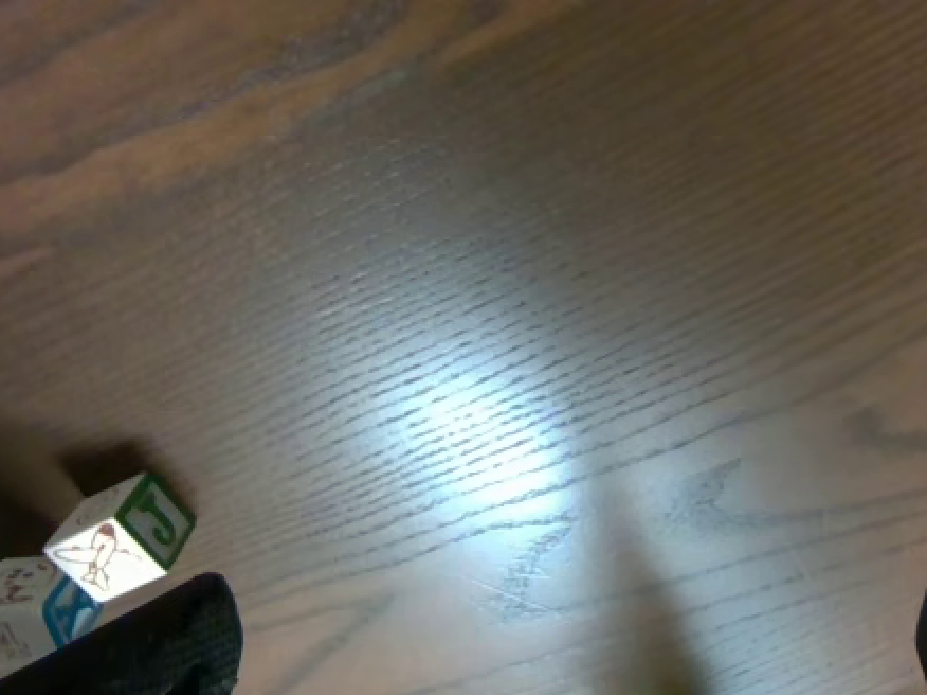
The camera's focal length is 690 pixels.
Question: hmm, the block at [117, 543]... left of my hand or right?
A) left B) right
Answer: A)

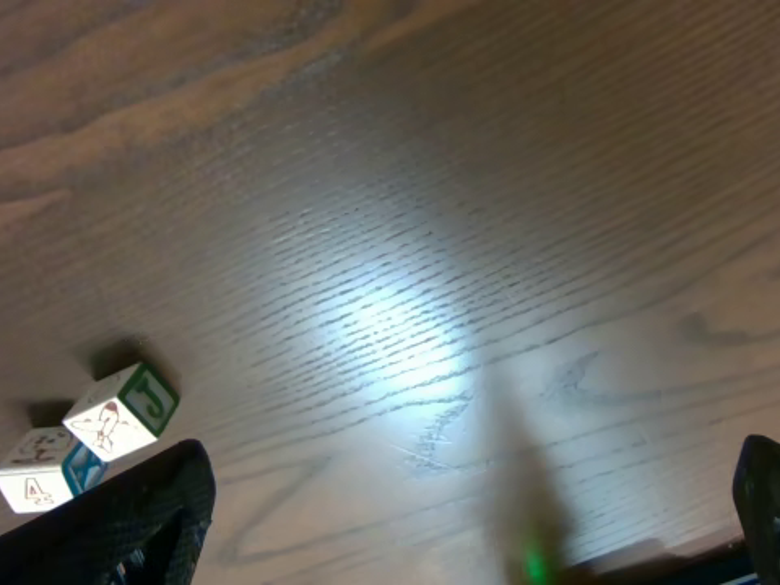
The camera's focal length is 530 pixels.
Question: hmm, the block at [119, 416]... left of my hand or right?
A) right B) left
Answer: B)

